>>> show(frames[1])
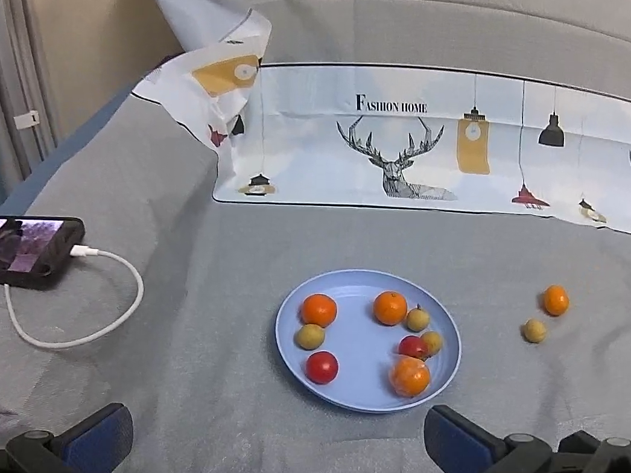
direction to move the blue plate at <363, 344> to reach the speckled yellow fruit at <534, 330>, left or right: right
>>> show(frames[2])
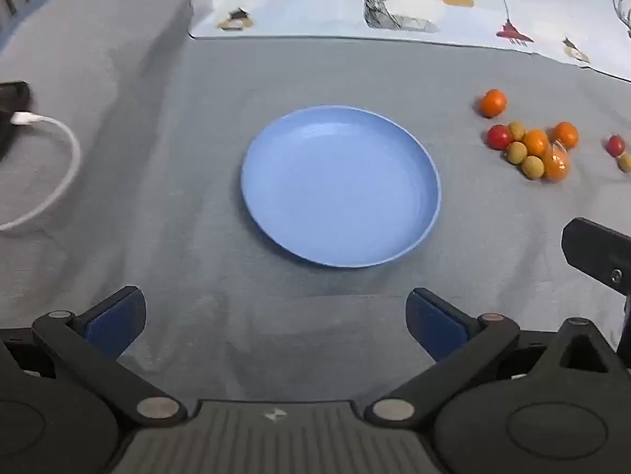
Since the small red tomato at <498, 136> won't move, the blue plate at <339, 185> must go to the right in the image to meet it.
